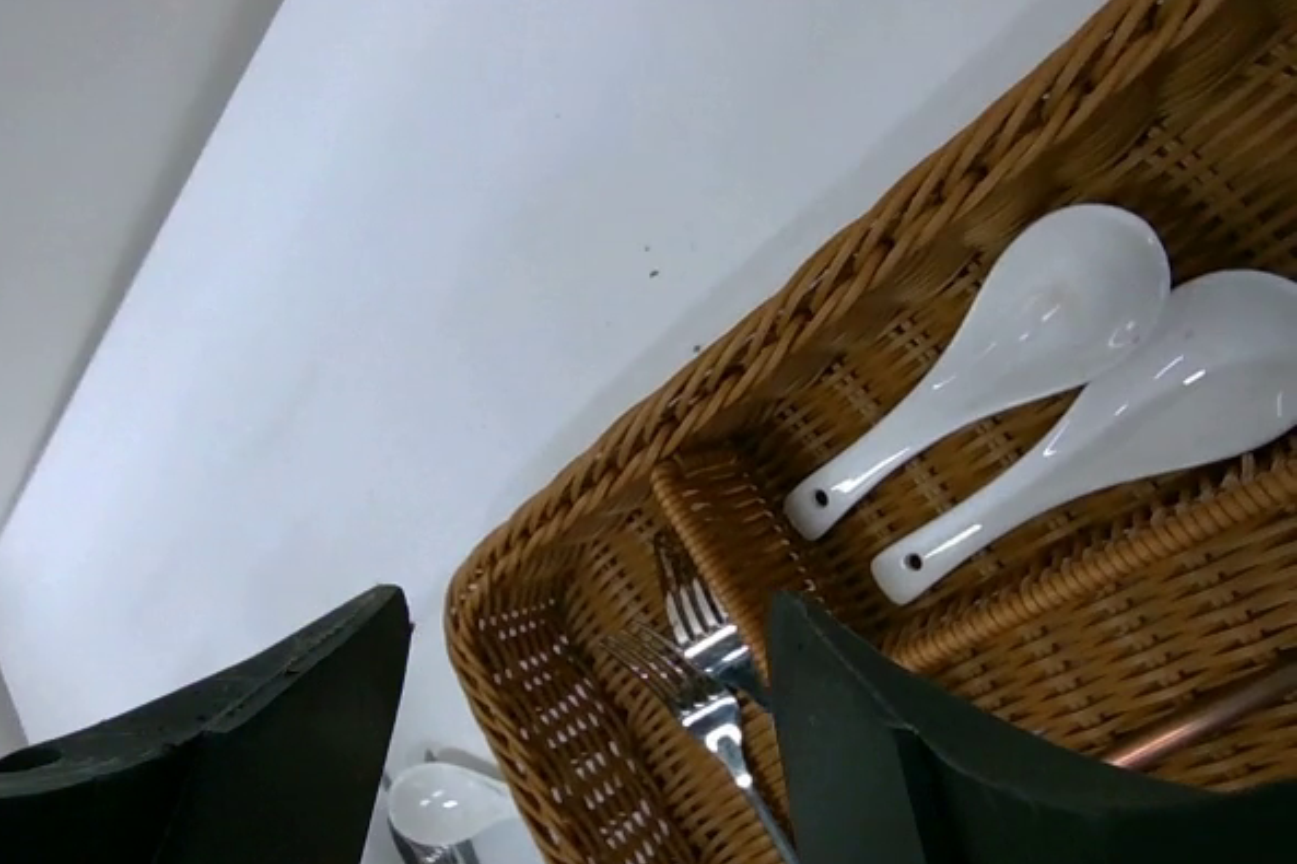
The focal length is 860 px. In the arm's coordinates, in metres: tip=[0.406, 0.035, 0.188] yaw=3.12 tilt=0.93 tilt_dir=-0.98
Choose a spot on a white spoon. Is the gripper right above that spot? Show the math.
White spoon: at (1066, 305)
Going straight down, the gripper lands at: (910, 494)
Offset right in the picture ≈ 0.046 m
Offset up in the picture ≈ 0.057 m
Picture right, in the arm's axes = (cos(yaw), sin(yaw)) = (cos(3.12), sin(3.12)) = (-1.000, 0.022)
Picture up, in the arm's axes = (-sin(yaw), cos(yaw)) = (-0.022, -1.000)
Move = offset right · picture right + offset up · picture up = 0.046 · (-1.000, 0.022) + 0.057 · (-0.022, -1.000) = (-0.047, -0.056) m
Target = tip + move = (0.406, 0.035) + (-0.047, -0.056) = (0.359, -0.021) m
Length of the move = √((-0.047)² + (-0.056)²) = 0.073 m
Lined up (within 0.02 m)? 0.073 ≥ 0.02, so no
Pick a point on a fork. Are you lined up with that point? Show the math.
Fork: at (707, 709)
Going straight down, the gripper lands at: (910, 494)
Offset right in the picture ≈ -0.070 m
Offset up in the picture ≈ -0.089 m
Picture right, in the arm's axes = (cos(yaw), sin(yaw)) = (cos(3.12), sin(3.12)) = (-1.000, 0.022)
Picture up, in the arm's axes = (-sin(yaw), cos(yaw)) = (-0.022, -1.000)
Move = offset right · picture right + offset up · picture up = -0.070 · (-1.000, 0.022) + (-0.089) · (-0.022, -1.000) = (0.072, 0.087) m
Target = tip + move = (0.406, 0.035) + (0.072, 0.087) = (0.478, 0.122) m
Length of the move = √(0.072² + 0.087²) = 0.113 m
Lined up (within 0.02 m)? 0.113 ≥ 0.02, so no
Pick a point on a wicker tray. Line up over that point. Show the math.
Wicker tray: at (1144, 596)
Going straight down, the gripper lands at: (910, 494)
Offset right in the picture ≈ 0.068 m
Offset up in the picture ≈ -0.024 m
Picture right, in the arm's axes = (cos(yaw), sin(yaw)) = (cos(3.12), sin(3.12)) = (-1.000, 0.022)
Picture up, in the arm's axes = (-sin(yaw), cos(yaw)) = (-0.022, -1.000)
Move = offset right · picture right + offset up · picture up = 0.068 · (-1.000, 0.022) + (-0.024) · (-0.022, -1.000) = (-0.067, 0.025) m
Target = tip + move = (0.406, 0.035) + (-0.067, 0.025) = (0.339, 0.060) m
Length of the move = √((-0.067)² + 0.025²) = 0.072 m
Lined up before moving (within 0.02 m)? 0.072 ≥ 0.02, so no
